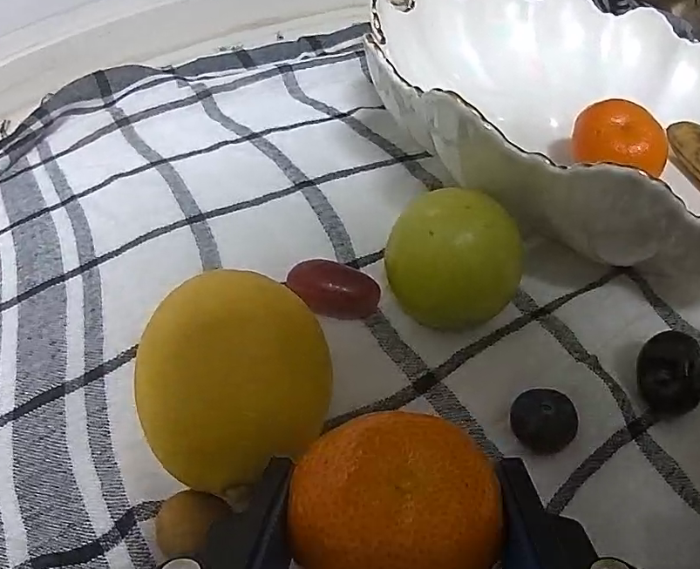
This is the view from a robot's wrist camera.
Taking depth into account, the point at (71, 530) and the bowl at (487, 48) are 13.3 inches apart.
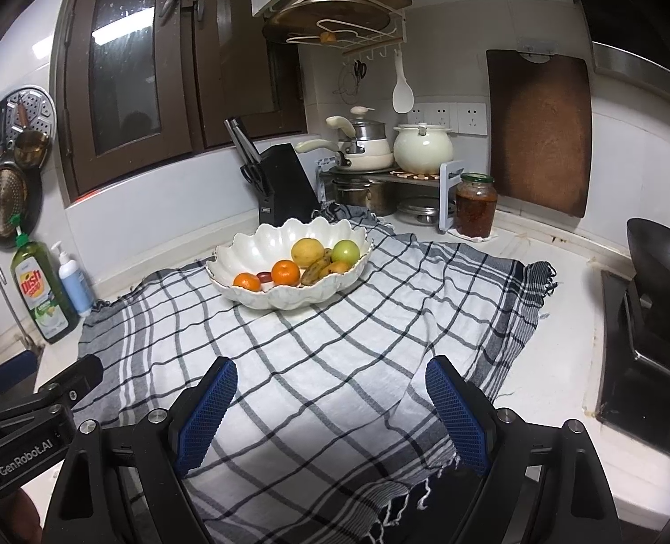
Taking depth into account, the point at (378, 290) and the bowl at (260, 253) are 10.1 inches apart.
